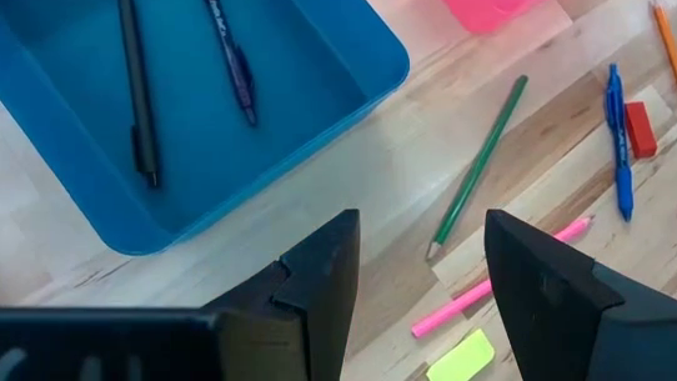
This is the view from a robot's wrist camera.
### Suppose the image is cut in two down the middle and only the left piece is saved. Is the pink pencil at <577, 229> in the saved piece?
no

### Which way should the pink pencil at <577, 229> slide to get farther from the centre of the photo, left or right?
right

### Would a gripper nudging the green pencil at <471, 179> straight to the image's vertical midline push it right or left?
left

